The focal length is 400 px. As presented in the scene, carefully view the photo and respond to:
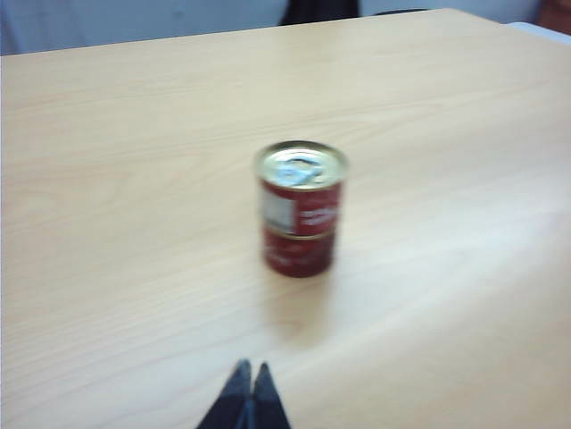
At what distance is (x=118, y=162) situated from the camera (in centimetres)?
37.5

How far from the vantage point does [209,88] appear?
20.40 inches

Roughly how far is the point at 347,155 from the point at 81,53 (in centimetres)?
45.7

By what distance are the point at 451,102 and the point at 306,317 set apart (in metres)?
0.38

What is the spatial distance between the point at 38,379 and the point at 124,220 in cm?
12.9

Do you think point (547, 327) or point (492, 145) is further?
point (492, 145)

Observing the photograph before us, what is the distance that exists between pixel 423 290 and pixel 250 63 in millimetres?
454

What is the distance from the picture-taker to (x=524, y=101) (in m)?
0.52

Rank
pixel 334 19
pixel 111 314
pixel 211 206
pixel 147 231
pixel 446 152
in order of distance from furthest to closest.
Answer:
pixel 334 19 > pixel 446 152 > pixel 211 206 > pixel 147 231 > pixel 111 314

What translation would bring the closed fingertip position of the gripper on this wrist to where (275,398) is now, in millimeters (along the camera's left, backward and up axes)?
(-6, 13, 1)

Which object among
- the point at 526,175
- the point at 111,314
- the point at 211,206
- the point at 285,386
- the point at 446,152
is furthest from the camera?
the point at 446,152

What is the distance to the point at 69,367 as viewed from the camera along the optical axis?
0.708 ft

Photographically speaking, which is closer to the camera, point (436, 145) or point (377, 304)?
point (377, 304)

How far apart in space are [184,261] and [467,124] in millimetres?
354

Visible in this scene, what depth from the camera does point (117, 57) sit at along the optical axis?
59.5cm

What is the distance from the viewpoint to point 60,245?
28.8 centimetres

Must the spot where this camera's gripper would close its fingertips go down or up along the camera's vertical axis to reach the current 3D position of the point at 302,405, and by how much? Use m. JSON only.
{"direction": "down", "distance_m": 0.057}

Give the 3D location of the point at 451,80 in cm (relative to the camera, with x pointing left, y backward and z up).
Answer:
(-22.1, -56.7, 18.7)

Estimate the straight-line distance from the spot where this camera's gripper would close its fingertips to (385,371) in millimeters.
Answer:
146

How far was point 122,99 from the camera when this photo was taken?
482 mm

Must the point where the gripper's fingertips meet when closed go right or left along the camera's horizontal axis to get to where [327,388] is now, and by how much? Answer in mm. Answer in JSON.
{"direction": "right", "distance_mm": 27}

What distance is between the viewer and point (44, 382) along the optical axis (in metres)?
0.21

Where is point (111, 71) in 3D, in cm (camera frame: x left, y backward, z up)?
(24.6, -55.2, 19.6)

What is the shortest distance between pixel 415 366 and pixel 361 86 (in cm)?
40.9

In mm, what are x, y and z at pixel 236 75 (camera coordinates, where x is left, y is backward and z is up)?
(77, -556, 192)

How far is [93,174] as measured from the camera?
1.173 feet

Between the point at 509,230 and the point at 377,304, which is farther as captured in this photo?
the point at 509,230
